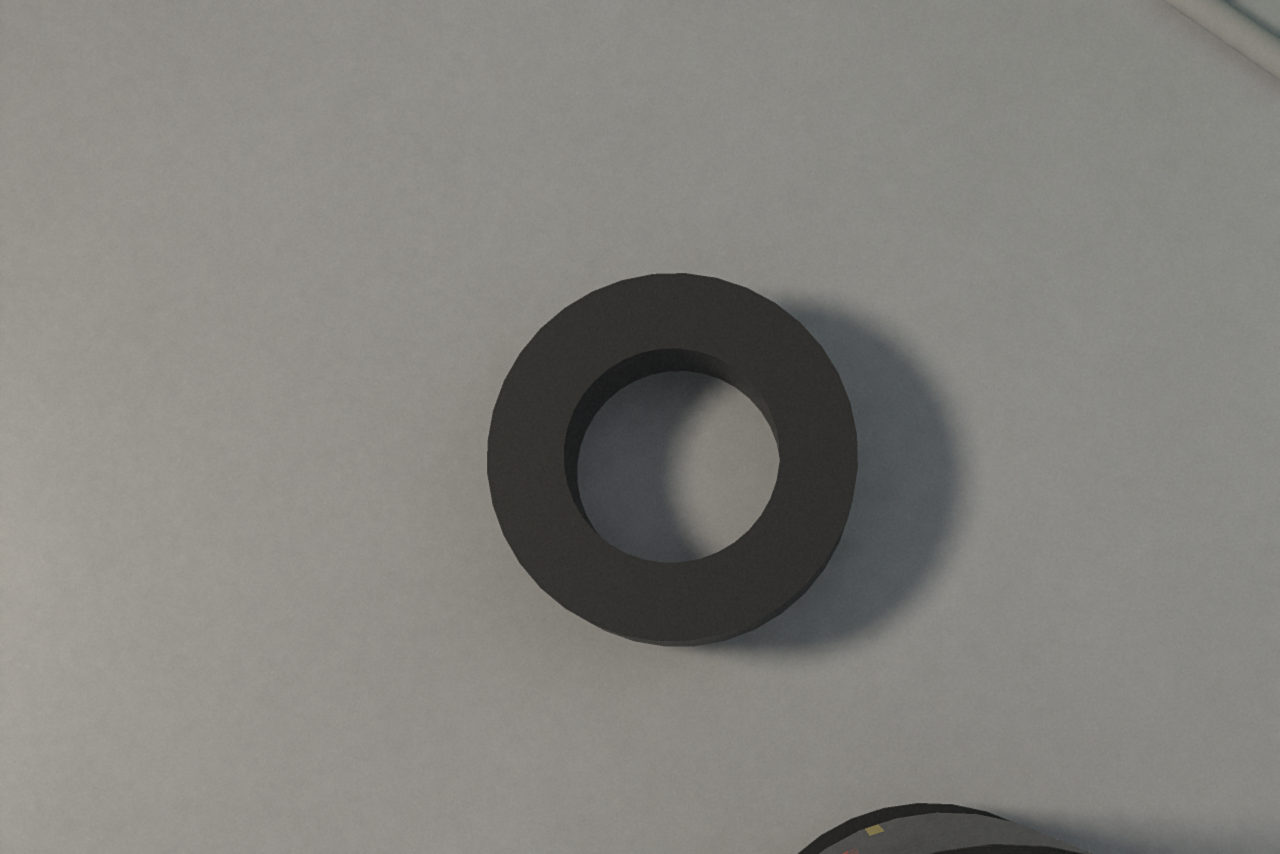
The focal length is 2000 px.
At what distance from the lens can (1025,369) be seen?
31.2 centimetres

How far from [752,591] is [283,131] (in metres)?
0.110

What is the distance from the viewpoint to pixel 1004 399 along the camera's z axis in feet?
1.024

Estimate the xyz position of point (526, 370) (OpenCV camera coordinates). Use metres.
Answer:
(-0.017, -0.008, 0.299)

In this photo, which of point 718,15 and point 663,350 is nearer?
point 663,350

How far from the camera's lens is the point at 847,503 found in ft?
0.959

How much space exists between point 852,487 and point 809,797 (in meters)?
0.050

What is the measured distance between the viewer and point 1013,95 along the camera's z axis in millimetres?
319

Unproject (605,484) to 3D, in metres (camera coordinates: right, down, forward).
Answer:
(-0.005, 0.009, 0.315)

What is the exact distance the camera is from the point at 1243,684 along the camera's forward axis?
30.3 centimetres

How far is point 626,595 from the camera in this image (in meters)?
0.293

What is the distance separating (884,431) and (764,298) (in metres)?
0.032

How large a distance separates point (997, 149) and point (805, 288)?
38 millimetres

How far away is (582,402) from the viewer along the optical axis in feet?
0.987

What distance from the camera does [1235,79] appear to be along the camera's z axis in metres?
0.317

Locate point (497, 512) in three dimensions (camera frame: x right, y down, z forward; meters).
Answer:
(-0.021, 0.013, 0.296)

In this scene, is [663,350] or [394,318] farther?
[394,318]

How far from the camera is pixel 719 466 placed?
0.314 m

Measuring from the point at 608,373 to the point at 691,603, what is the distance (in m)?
0.037

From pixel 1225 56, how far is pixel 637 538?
12.1 centimetres
